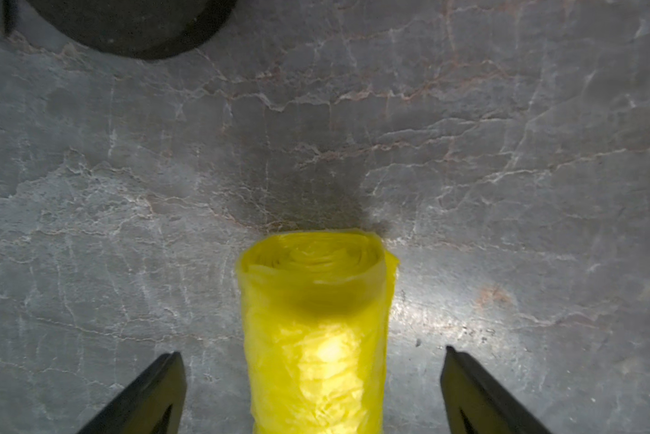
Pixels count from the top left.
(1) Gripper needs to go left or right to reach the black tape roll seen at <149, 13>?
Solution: Left, as far as I can tell.
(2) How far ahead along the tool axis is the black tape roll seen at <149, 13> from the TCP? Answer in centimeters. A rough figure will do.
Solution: About 6 centimeters along the axis.
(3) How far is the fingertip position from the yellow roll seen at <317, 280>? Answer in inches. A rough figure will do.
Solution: 1 inch from the fingertips.
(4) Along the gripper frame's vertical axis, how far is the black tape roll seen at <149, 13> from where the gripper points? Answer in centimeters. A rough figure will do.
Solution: It's 9 centimeters up in the gripper's frame.
